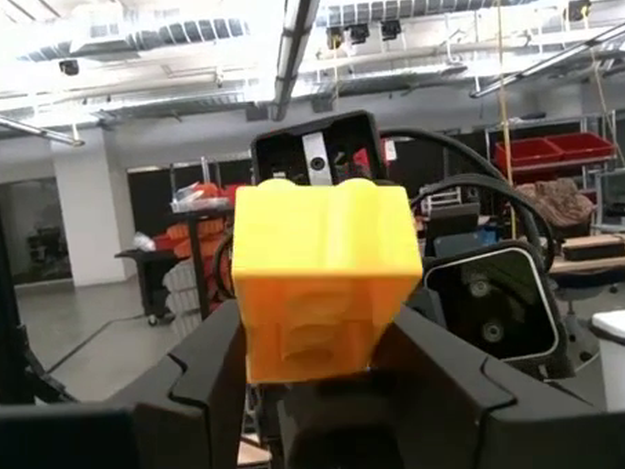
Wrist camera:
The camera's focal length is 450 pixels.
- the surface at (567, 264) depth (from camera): 2.25 m
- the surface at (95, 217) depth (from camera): 5.15 m
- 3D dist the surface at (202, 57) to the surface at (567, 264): 3.52 m
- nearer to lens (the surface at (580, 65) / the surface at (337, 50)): the surface at (337, 50)
